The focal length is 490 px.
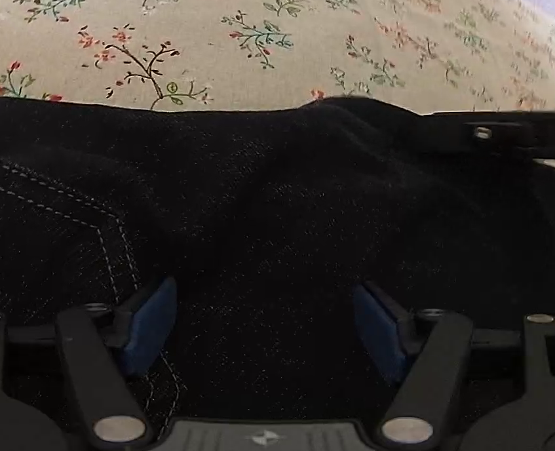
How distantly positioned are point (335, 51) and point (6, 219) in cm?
22.9

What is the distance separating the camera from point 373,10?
0.34 meters

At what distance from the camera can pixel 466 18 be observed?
40.4cm

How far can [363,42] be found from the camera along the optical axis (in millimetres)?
304

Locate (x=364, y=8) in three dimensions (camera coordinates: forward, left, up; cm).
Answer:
(33.6, -6.6, 16.0)

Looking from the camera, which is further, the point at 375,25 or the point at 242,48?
the point at 375,25

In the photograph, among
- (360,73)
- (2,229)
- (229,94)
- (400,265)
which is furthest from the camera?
(360,73)

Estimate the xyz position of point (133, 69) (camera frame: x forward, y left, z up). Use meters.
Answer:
(0.221, 0.069, 0.074)

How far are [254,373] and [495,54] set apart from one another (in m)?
0.36

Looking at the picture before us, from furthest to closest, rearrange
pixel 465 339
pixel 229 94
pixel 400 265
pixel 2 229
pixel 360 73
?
pixel 360 73 > pixel 229 94 > pixel 400 265 > pixel 2 229 > pixel 465 339

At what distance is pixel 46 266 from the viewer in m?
0.12

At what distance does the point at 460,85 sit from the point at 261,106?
16.6 cm

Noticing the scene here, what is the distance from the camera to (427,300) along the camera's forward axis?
6.65 inches

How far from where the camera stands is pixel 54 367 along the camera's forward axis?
0.09 m

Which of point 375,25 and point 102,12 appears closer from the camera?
point 102,12

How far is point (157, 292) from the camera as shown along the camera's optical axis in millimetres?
117

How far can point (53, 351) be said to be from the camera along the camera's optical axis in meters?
0.09

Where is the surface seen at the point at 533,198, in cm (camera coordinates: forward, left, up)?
(22.0, -12.8, 1.1)

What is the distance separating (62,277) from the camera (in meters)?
0.12

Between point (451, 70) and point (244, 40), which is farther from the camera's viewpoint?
point (451, 70)

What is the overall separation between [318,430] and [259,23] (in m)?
0.26

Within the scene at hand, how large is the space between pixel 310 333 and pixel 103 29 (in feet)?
0.62
